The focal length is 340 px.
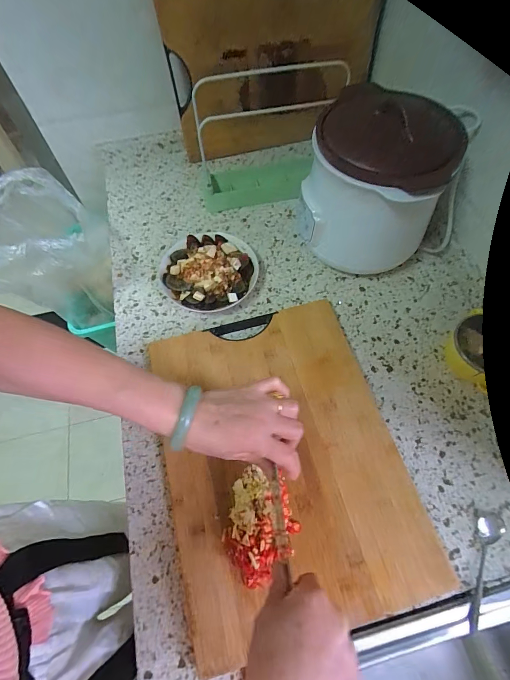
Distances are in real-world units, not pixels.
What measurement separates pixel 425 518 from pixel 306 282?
38.2 cm

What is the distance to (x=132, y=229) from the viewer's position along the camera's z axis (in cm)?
66.7

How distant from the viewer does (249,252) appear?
59.9 cm

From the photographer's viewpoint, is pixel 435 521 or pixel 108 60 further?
pixel 108 60

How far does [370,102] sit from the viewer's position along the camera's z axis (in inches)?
20.08

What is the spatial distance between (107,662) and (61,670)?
0.072 meters

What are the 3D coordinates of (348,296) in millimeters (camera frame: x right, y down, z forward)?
(159, -74, 578)

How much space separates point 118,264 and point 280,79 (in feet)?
1.395

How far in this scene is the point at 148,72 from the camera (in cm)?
68.2

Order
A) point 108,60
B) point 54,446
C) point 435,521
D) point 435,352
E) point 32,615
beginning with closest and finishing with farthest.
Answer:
point 32,615 → point 435,521 → point 435,352 → point 108,60 → point 54,446

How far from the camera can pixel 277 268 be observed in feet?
2.009

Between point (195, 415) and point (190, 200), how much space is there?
516mm

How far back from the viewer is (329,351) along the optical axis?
495 mm

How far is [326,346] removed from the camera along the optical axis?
499 millimetres

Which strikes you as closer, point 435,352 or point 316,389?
point 316,389

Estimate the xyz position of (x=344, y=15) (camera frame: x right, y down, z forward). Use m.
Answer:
(0.164, -0.597, 0.622)

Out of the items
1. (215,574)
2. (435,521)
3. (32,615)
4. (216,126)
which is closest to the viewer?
(32,615)

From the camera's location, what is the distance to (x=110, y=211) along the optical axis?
684mm

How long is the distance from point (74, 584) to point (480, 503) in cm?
47.8

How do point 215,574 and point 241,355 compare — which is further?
point 241,355

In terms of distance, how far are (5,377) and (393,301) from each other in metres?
0.536

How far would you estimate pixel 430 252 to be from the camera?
609 millimetres

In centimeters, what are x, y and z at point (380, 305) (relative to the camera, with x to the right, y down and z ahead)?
(21.1, -5.8, 56.9)
